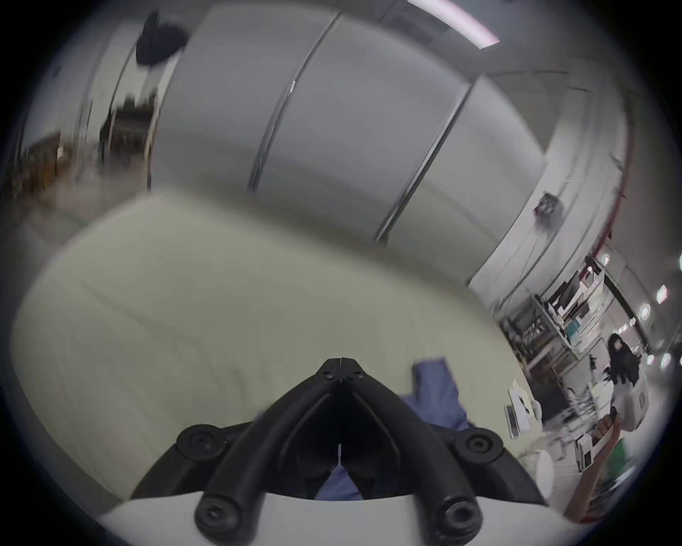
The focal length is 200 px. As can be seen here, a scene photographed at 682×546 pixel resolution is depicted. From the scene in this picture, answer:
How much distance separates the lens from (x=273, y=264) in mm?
491

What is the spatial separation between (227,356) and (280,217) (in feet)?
1.70

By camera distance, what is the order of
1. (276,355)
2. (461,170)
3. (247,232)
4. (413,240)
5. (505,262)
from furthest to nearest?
(505,262), (413,240), (461,170), (247,232), (276,355)

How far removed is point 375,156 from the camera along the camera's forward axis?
45.50 inches

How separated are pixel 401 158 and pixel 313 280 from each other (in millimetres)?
1124

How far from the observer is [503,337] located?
970 millimetres

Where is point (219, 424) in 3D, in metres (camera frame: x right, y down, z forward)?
(-0.174, 0.216, 0.200)

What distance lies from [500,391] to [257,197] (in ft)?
4.19

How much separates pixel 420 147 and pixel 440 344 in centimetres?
122.2

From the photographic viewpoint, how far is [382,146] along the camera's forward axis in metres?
1.11

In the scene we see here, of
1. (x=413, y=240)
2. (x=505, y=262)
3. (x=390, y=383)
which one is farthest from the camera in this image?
(x=505, y=262)

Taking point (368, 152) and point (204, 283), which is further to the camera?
point (368, 152)

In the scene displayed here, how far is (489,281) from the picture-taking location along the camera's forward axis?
2.10m

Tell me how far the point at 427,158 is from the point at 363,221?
662mm

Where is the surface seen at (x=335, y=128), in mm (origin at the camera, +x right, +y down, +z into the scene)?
(-37, -887, 1024)

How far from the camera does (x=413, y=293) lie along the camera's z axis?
737 millimetres

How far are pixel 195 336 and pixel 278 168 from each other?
47.05 inches

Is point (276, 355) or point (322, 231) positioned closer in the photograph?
point (276, 355)

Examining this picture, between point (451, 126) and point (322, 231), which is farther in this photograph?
point (451, 126)

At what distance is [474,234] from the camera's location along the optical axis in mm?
1585

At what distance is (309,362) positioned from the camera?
13.90 inches

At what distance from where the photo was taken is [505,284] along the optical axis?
6.335ft

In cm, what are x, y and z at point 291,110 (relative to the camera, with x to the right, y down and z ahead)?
(-29.5, -97.7, 92.2)
